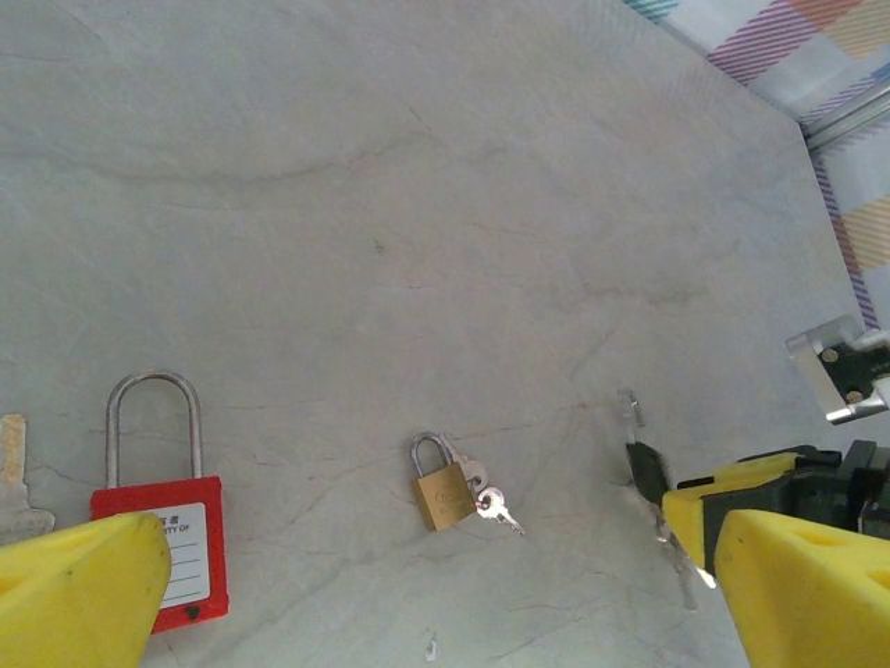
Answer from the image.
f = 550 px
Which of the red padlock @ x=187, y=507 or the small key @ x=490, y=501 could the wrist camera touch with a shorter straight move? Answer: the red padlock
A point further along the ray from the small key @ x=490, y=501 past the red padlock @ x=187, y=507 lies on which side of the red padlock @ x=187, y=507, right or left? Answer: left
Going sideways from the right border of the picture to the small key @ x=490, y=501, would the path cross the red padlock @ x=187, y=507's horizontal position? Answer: no
